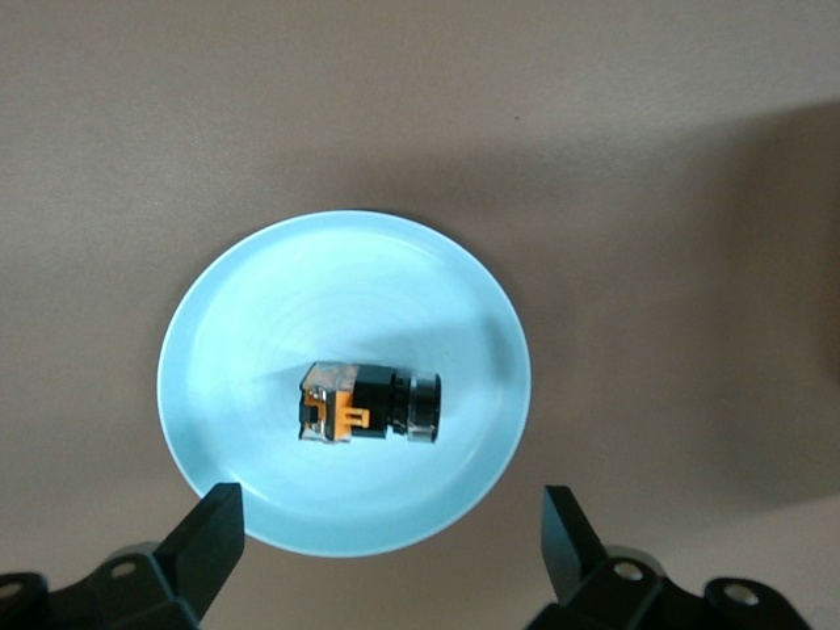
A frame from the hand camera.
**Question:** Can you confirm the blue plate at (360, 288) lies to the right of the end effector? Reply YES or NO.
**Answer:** NO

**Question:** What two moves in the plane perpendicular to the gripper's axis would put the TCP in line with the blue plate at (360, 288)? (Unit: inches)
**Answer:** 0.9 in to the left, then 2.8 in up

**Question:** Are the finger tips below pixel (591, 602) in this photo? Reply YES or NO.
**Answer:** NO

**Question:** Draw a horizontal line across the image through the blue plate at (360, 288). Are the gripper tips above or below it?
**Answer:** below

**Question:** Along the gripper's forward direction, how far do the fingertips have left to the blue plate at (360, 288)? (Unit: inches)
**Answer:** 4.0 in

